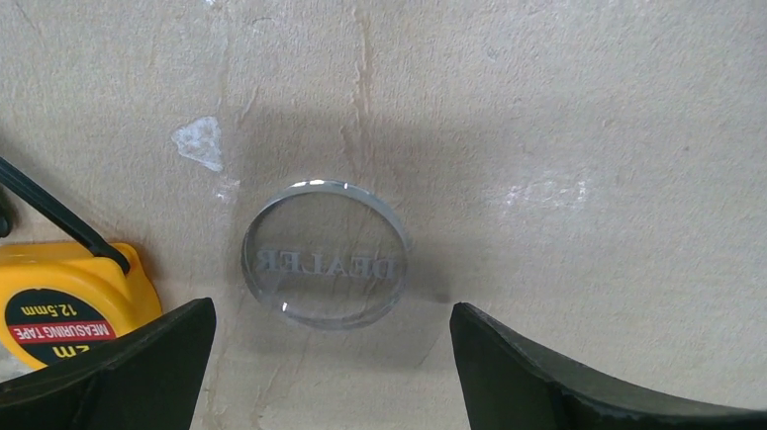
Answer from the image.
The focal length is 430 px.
Operator: Under 21 cm from my fingertips to the tape measure near (62, 294)? (Y/N)
Robot: Y.
